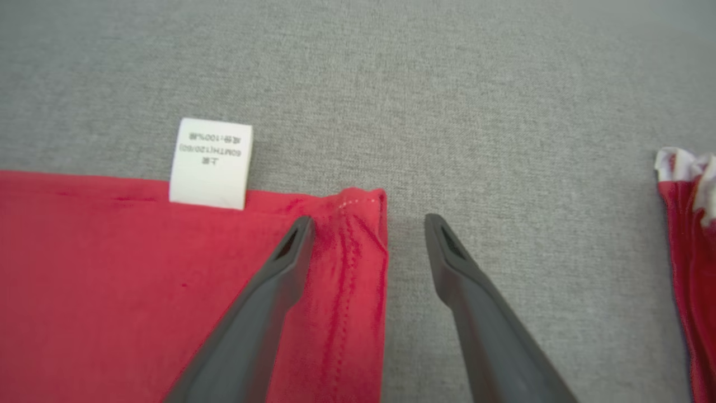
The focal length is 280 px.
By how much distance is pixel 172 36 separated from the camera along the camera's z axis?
0.14 m

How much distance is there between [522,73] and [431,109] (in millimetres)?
64

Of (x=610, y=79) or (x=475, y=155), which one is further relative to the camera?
(x=610, y=79)

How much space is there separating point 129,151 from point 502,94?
18.0 centimetres

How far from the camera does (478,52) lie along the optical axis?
6.13 inches

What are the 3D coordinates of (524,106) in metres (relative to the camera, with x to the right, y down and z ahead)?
(0.088, -0.049, 0.144)

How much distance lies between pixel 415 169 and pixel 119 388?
134mm

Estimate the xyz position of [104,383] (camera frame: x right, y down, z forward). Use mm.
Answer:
(-83, 61, 85)

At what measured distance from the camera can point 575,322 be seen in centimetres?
10.8

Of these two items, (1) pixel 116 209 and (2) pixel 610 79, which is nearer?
(1) pixel 116 209

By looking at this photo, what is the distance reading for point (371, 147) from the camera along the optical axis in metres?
0.12

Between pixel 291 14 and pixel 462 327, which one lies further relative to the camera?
pixel 291 14

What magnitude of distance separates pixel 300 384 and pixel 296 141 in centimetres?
9.3

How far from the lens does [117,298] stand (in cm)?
9.3

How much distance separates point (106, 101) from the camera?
0.12 m

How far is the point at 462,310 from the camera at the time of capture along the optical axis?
0.235 feet

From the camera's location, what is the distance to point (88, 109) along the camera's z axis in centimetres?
11.9

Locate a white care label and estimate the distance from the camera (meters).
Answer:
(211,162), 0.102 meters
